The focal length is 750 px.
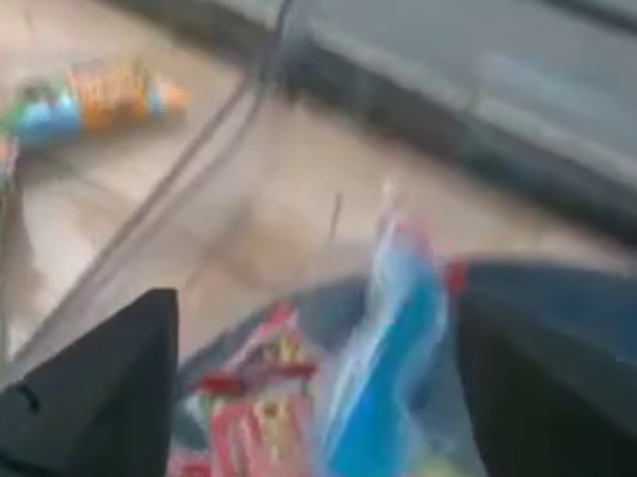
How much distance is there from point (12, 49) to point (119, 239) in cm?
13.5

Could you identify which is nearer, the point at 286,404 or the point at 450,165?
the point at 286,404

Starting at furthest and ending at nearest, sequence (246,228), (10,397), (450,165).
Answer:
(450,165), (246,228), (10,397)

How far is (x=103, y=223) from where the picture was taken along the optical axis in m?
0.304

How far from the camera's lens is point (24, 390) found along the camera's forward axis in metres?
0.072

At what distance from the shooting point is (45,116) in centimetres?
31.0

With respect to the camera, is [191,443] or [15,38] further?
[15,38]

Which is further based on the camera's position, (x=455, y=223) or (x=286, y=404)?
(x=455, y=223)

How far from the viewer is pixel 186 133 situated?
1.103 ft

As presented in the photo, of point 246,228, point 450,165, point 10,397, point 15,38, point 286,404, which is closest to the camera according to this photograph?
point 10,397

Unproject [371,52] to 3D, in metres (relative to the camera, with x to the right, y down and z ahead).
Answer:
(0.025, -0.089, 0.356)

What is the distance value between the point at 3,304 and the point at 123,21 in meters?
0.177

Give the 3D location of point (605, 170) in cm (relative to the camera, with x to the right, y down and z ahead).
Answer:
(11.7, -2.9, 32.0)

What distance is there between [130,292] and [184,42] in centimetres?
14.8

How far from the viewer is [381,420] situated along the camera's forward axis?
0.732 feet

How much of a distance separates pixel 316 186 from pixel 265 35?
8.9 centimetres

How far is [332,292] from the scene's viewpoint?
29.2cm

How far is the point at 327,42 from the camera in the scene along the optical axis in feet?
1.175

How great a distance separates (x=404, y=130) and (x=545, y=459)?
274 mm

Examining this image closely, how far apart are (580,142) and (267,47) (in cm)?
14.9

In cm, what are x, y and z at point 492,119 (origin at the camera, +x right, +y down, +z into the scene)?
(7.5, -5.3, 33.5)

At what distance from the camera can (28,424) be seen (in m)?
0.065

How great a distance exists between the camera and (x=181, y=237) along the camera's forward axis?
30.4 cm
